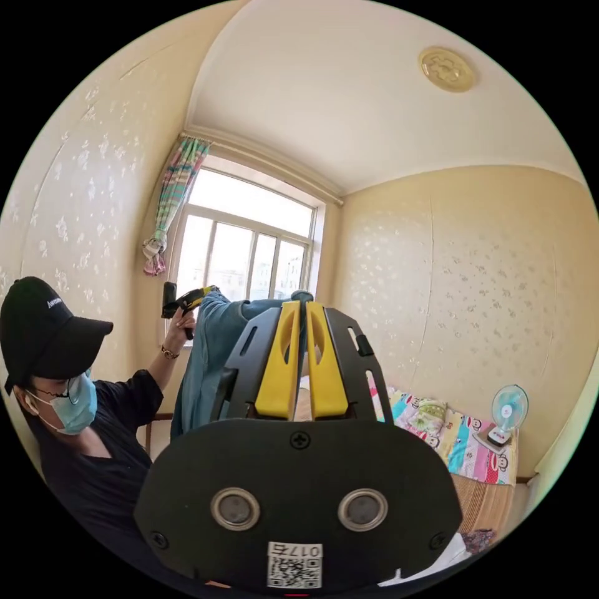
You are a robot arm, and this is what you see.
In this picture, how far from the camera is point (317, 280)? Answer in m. about 2.2 metres
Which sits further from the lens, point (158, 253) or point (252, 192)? point (252, 192)
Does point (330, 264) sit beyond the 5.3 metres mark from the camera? no
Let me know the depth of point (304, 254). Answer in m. about 2.3 metres
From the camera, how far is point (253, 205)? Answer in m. about 1.8 metres
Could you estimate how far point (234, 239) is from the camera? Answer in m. about 1.7 metres
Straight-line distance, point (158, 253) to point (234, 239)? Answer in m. about 0.8 metres
